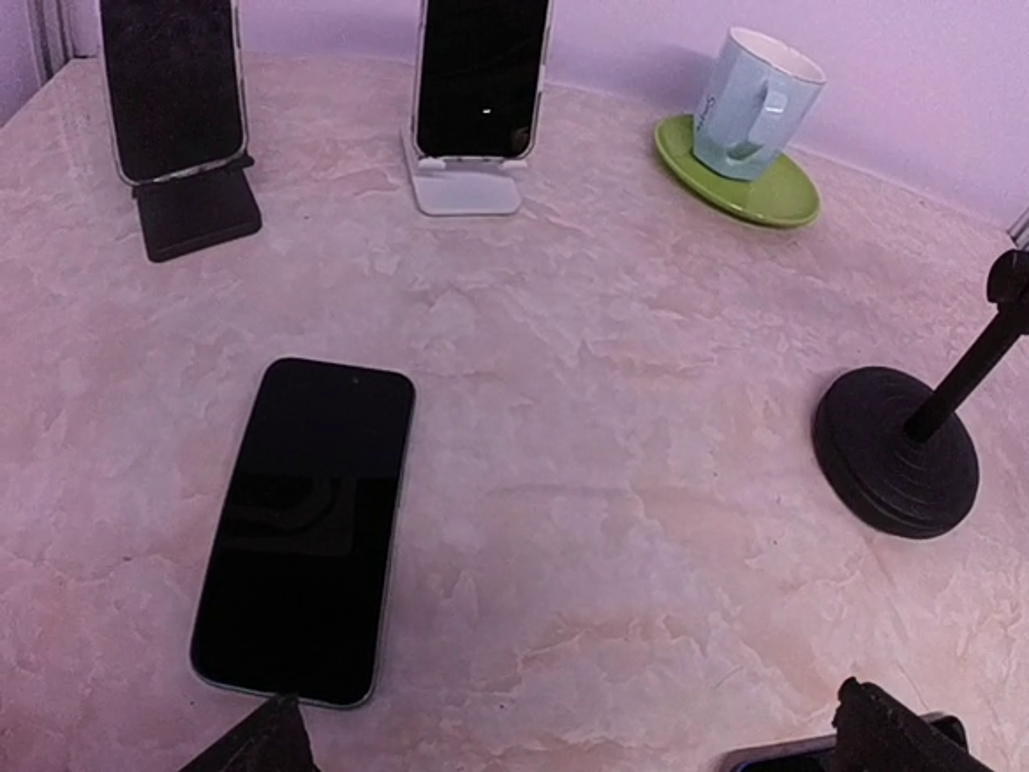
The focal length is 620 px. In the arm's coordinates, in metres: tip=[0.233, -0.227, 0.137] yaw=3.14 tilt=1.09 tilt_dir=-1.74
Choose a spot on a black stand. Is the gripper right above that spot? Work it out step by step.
Black stand: pixel (205, 210)
Going straight down, the gripper lands at: (463, 769)
Gap right in the image ≈ -0.175 m
Gap up in the image ≈ 0.265 m
Image right, in the arm's axes = (cos(yaw), sin(yaw)) = (cos(3.14), sin(3.14)) = (-1.000, 0.002)
Image up, in the arm's axes = (-sin(yaw), cos(yaw)) = (-0.002, -1.000)
Move = gap right × image right + gap up × image up = -0.175 × (-1.000, 0.002) + 0.265 × (-0.002, -1.000) = (0.174, -0.265) m
New position = tip + move = (0.233, -0.227) + (0.174, -0.265) = (0.407, -0.492) m
Length of the move = √(0.174² + (-0.265)²) = 0.317 m
Lined up (within 0.02 m)? 0.317 ≥ 0.02, so no
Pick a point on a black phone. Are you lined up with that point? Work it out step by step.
Black phone: pixel (170, 51)
Going straight down, the gripper lands at: (463, 769)
Gap right in the image ≈ -0.194 m
Gap up in the image ≈ 0.274 m
Image right, in the arm's axes = (cos(yaw), sin(yaw)) = (cos(3.14), sin(3.14)) = (-1.000, 0.002)
Image up, in the arm's axes = (-sin(yaw), cos(yaw)) = (-0.002, -1.000)
Move = gap right × image right + gap up × image up = -0.194 × (-1.000, 0.002) + 0.274 × (-0.002, -1.000) = (0.193, -0.274) m
New position = tip + move = (0.233, -0.227) + (0.193, -0.274) = (0.426, -0.501) m
Length of the move = √(0.193² + (-0.274)²) = 0.335 m
Lined up (within 0.02 m)? 0.335 ≥ 0.02, so no
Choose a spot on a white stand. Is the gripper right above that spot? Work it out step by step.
White stand: pixel (451, 189)
Going straight down, the gripper lands at: (463, 769)
Gap right in the image ≈ -0.034 m
Gap up in the image ≈ 0.318 m
Image right, in the arm's axes = (cos(yaw), sin(yaw)) = (cos(3.14), sin(3.14)) = (-1.000, 0.002)
Image up, in the arm's axes = (-sin(yaw), cos(yaw)) = (-0.002, -1.000)
Move = gap right × image right + gap up × image up = -0.034 × (-1.000, 0.002) + 0.318 × (-0.002, -1.000) = (0.033, -0.318) m
New position = tip + move = (0.233, -0.227) + (0.033, -0.318) = (0.266, -0.545) m
Length of the move = √(0.033² + (-0.318)²) = 0.320 m
Lined up (within 0.02 m)? 0.320 ≥ 0.02, so no
